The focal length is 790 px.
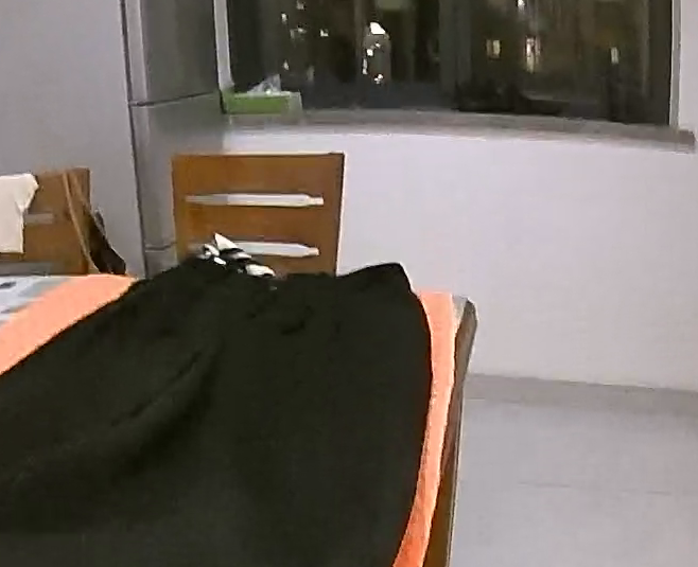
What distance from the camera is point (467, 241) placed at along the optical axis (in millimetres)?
2451

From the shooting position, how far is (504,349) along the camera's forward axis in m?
2.528

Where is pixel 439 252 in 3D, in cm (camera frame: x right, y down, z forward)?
(28.5, -10.0, 248.0)

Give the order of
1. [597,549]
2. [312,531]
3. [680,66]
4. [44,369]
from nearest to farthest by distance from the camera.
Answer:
[312,531]
[44,369]
[597,549]
[680,66]

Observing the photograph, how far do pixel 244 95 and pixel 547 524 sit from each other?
155.1 centimetres

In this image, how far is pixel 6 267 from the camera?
70.33 inches

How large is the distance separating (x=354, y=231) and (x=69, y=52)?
1057 millimetres

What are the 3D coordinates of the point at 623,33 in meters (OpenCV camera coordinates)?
(0.837, -0.788, 2.238)

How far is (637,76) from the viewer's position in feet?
7.418

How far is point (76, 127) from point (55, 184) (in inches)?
10.87

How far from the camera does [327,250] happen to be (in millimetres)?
1764

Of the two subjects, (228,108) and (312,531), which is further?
(228,108)

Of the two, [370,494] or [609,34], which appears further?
[609,34]

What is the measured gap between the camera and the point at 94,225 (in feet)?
5.758

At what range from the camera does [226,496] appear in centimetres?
58.6

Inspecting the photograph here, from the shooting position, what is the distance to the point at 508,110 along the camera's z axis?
2.380 metres

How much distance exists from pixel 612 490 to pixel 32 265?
1.608 metres

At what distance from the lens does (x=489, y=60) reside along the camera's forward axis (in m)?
2.357

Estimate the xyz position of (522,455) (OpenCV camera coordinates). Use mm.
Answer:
(506, 483, 2203)

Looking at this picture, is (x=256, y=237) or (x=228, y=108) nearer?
(x=256, y=237)

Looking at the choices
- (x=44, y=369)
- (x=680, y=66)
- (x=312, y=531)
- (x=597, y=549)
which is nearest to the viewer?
(x=312, y=531)

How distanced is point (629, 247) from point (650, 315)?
231 millimetres

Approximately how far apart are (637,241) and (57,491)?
2105 mm
